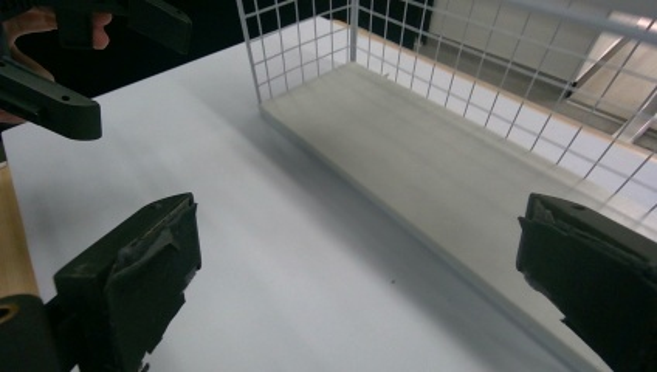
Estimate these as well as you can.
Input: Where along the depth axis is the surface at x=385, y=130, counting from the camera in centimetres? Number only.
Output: 35.6
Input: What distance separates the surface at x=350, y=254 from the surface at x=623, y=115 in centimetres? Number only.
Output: 163.5
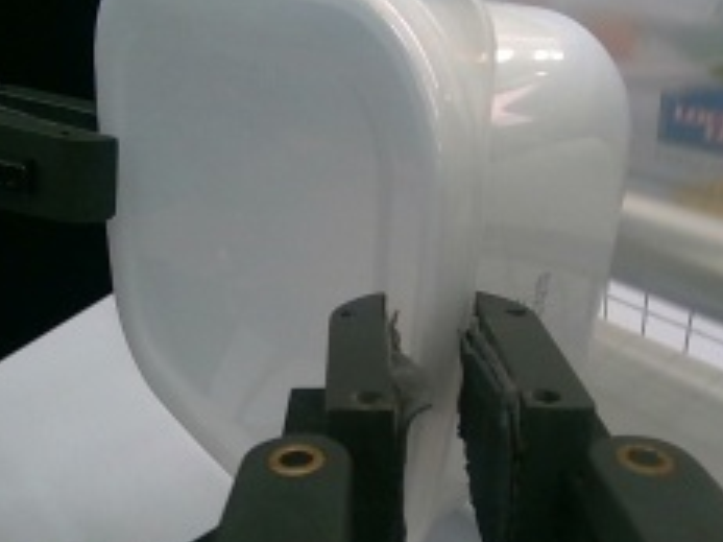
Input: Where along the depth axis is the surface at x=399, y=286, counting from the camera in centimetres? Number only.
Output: 10.9
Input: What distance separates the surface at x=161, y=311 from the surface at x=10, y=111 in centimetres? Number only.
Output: 6.5
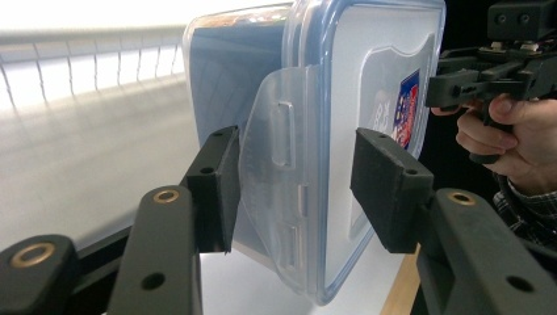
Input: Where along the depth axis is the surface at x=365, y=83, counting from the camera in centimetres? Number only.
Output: 14.8
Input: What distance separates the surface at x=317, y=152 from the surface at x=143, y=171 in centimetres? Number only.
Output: 24.0
